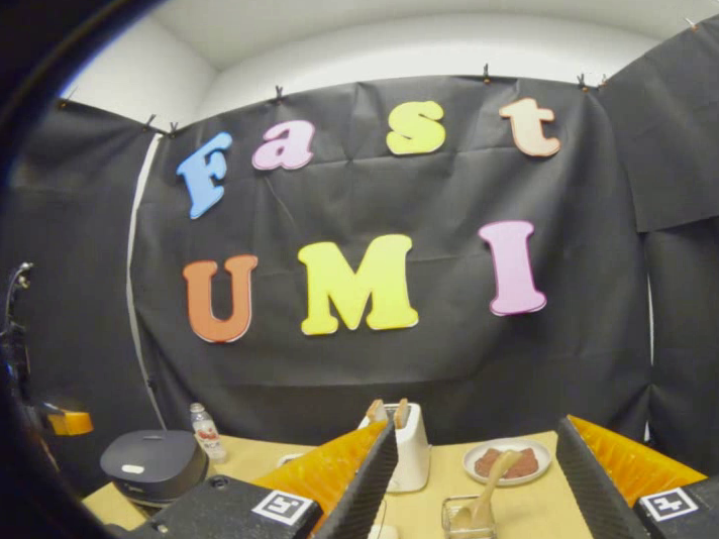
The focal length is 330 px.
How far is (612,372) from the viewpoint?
2.318 feet

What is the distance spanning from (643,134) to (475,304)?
84.4 centimetres

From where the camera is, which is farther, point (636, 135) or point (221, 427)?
point (221, 427)

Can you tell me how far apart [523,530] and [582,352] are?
64.0 centimetres

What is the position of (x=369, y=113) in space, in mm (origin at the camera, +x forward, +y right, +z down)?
(1028, -10, -616)

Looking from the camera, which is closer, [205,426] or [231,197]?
[205,426]

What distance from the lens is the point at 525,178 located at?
0.87 metres

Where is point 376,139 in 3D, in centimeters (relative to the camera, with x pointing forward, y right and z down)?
(101.0, 2.6, -48.7)

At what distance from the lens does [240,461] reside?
70.8cm

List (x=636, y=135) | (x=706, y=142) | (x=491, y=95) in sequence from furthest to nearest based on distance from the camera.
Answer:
(x=491, y=95), (x=636, y=135), (x=706, y=142)

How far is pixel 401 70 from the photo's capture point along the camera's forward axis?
106.1 centimetres

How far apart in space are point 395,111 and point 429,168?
0.957 ft

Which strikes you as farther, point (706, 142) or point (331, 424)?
point (331, 424)

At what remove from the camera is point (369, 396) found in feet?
2.92

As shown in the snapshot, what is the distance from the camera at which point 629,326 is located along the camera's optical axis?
703 mm

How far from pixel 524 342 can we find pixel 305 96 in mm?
1247

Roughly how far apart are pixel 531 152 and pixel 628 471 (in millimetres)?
1055

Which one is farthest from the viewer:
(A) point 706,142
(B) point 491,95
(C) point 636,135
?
(B) point 491,95

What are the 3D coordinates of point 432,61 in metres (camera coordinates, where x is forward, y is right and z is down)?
(1.054, 0.201, -0.973)

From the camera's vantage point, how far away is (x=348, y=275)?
3.187 feet

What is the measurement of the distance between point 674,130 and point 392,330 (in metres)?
1.10

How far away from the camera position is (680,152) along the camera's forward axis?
51.5 centimetres

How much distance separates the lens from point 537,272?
80.5 cm
